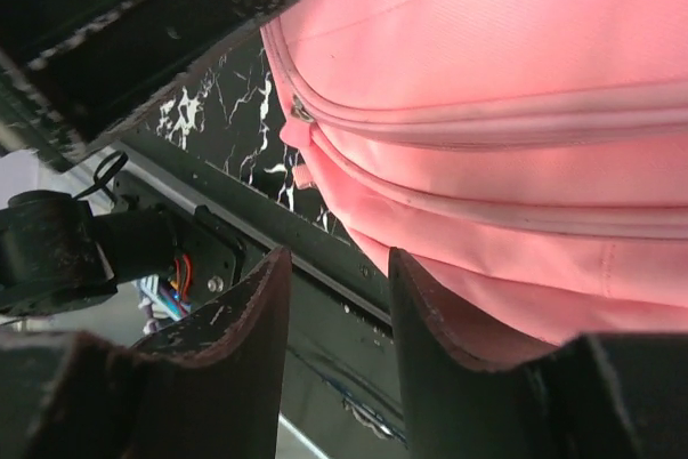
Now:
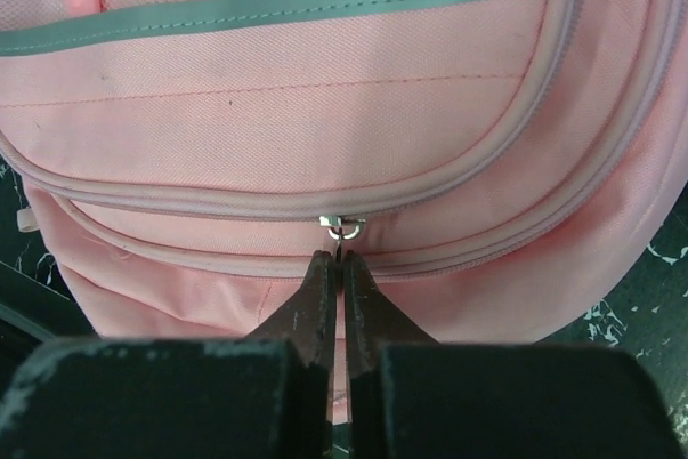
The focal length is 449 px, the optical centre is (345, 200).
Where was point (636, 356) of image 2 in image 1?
out of view
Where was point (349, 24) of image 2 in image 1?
out of view
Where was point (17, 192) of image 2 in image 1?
[222, 104]
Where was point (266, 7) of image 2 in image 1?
out of view
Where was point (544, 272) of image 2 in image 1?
out of view
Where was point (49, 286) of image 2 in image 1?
[251, 185]
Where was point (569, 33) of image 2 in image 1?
out of view
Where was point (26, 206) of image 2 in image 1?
[230, 115]
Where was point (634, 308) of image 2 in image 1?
out of view
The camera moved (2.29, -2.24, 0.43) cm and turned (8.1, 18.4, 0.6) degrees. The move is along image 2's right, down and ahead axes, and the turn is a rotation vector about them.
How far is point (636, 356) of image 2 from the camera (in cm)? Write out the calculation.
Match in image 1: out of view, so can't triangulate
Depth ~ 20.1 cm
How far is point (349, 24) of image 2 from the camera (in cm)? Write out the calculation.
Match in image 1: out of view, so can't triangulate
Depth ~ 12.1 cm
